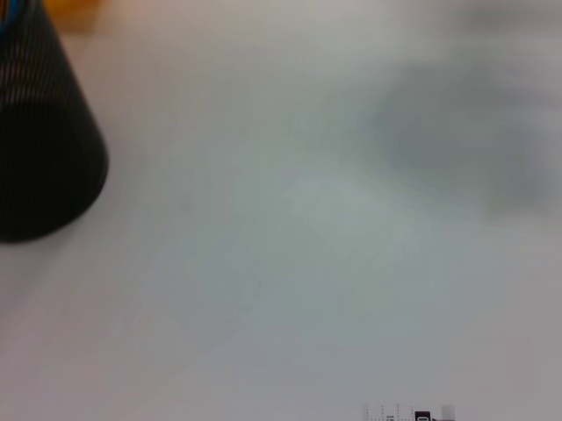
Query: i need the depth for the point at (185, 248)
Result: 250 millimeters
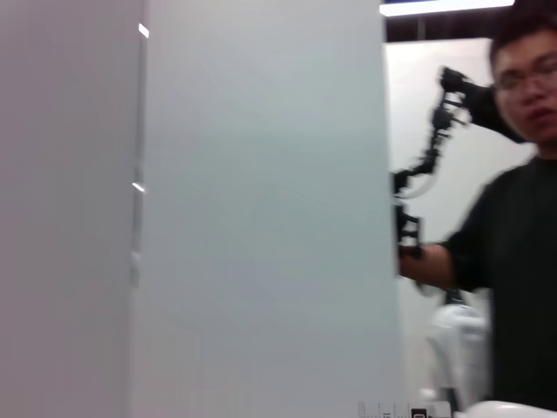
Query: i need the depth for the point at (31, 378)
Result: 563 millimeters
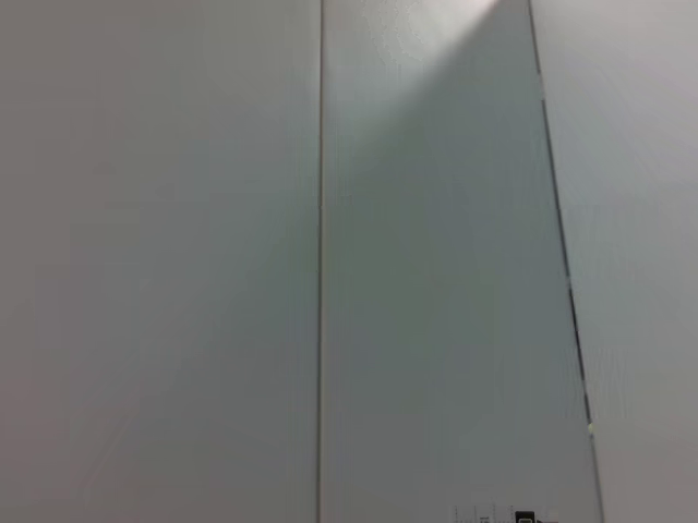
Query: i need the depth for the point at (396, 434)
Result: 570 millimeters
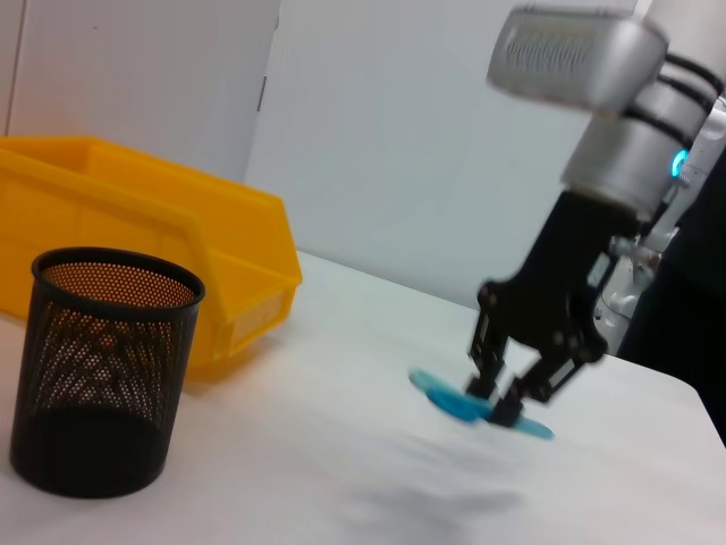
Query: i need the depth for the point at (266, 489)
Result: 387 millimeters
